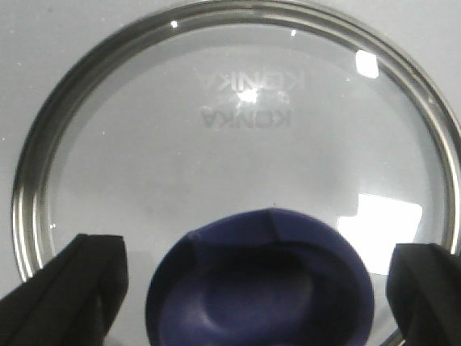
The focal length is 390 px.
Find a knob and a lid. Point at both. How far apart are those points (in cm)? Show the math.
Knob: pixel (263, 303), depth ≈ 11.5 cm
Lid: pixel (243, 128), depth ≈ 15.3 cm
Gap in the image plane ≈ 5.6 cm
Depth gap = 15.3 − 11.5 = 3.8 cm
Straight-line distance = √(gap in the image plane² + depth gap²) = √(5.6² + 3.8²) = 6.8 cm
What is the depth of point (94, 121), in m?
0.149
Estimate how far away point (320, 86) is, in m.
0.150
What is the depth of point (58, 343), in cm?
6.8
